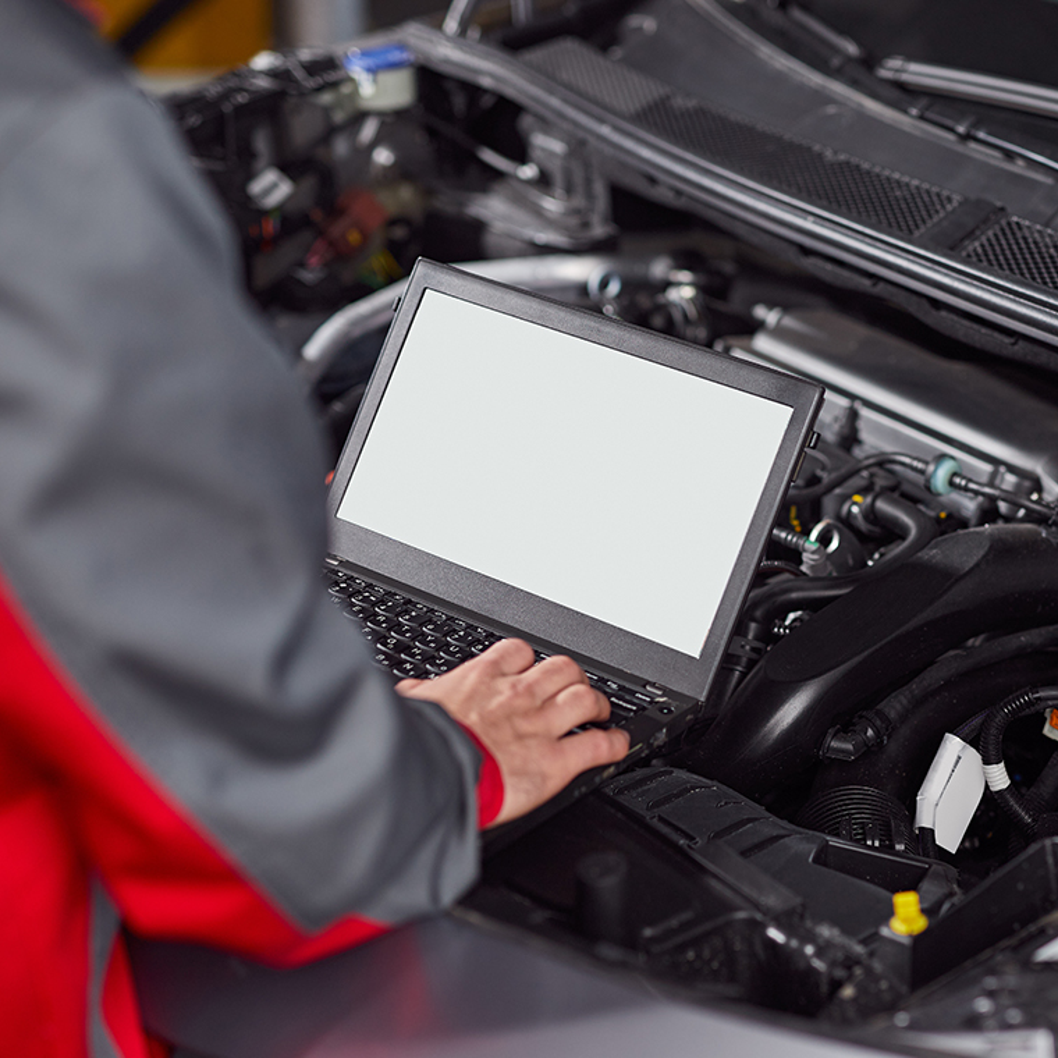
**Question:** Estimate the distance between the camera and the laptop keyboard. Answer in m. Digits only.
**Answer:** 1.46

**Question:** Is the laptop nearer to the camera than the point at (220, 707), or the other way round?
**Answer:** point at (220, 707)

**Question:** Which of the point at (312, 113) and the point at (700, 546) is at the front, depth-wise?
**Answer:** point at (700, 546)

**Question:** Say the depth of the point at (913, 734). Answer in m. Digits only.
**Answer:** 1.58

**Question:** What is the Euclidean distance between the point at (220, 707) and the laptop keyboard @ (440, 639)? Answer in m. Digits only.
**Answer:** 0.39

